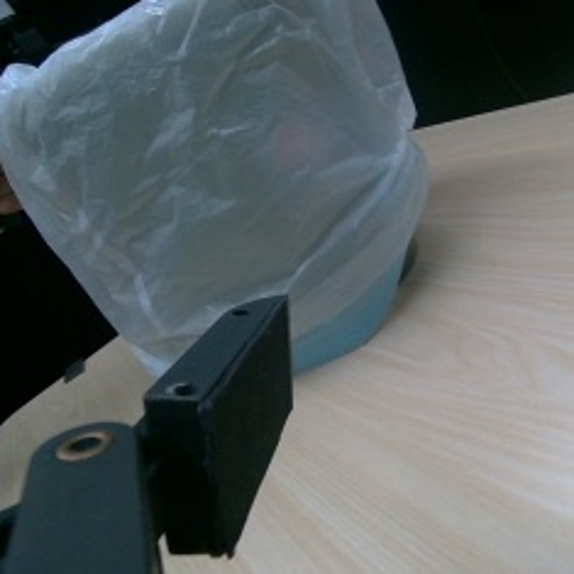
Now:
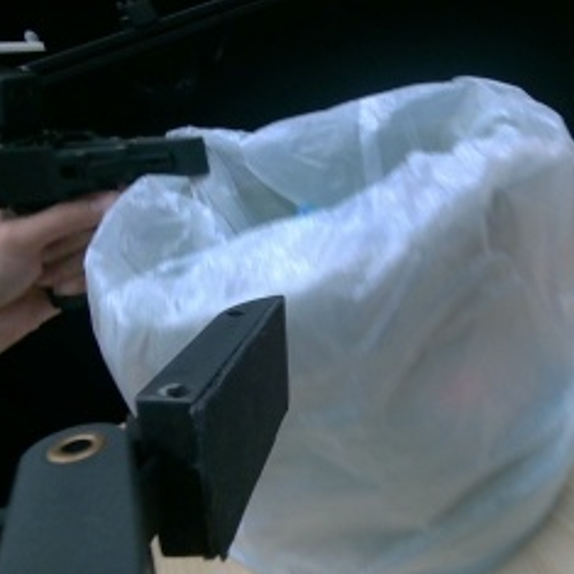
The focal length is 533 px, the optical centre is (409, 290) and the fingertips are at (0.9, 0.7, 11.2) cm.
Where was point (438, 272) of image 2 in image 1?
[228, 5]
